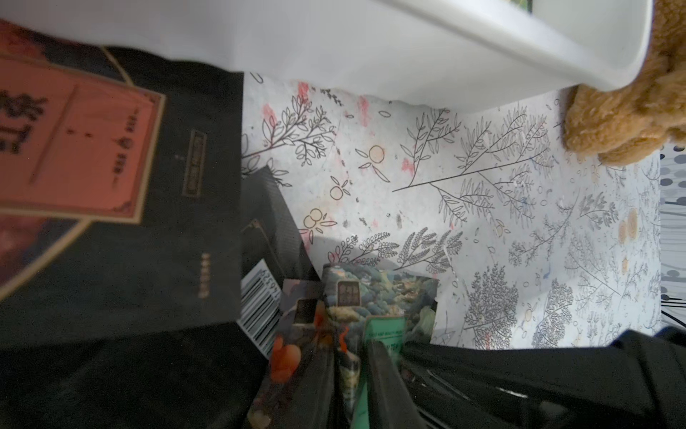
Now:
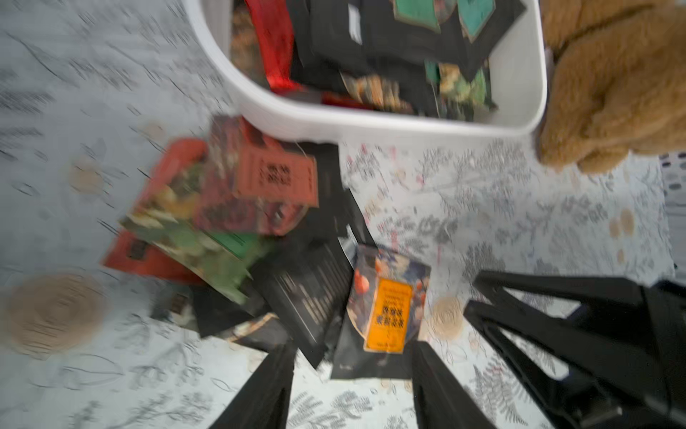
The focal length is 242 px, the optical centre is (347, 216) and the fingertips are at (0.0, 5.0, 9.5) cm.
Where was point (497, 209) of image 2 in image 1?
[513, 214]
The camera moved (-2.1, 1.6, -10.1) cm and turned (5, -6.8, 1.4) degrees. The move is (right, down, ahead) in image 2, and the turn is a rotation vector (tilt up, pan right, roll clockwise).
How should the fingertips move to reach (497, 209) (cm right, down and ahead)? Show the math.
In image 1: (513, 214)
Lens distortion: small
Without the rotation = (513, 214) rotated by (-5, 6.8, -1.4) degrees = (560, 231)
Disparity in x = 560 - 497 = 63 px
Pixels from centre = 560 - 347 = 213 px
Depth = (focal length × move right - pixels from centre × move ahead) / disparity = (242 × (-2.1) - 213 × (-10.1)) / 63 = (-508.2 - (-2151.3)) / 63 = 1643.1 / 63 = 26.1 cm
Right of the camera = (x - centre x) × depth / focal length = (497 - 347) × 26.1 / 242 = 16.2 cm
Down from the camera = (y - centre y) × depth / focal length = (209 - 216) × 26.1 / 242 = -0.8 cm
From the fingertips = (right, down, depth) - fingertips = (16.2, -0.8, 26.1) - (0.0, 5.0, 9.5) = (16.2, -5.8, 16.6) cm
Would closing now pinch that exact spot? no
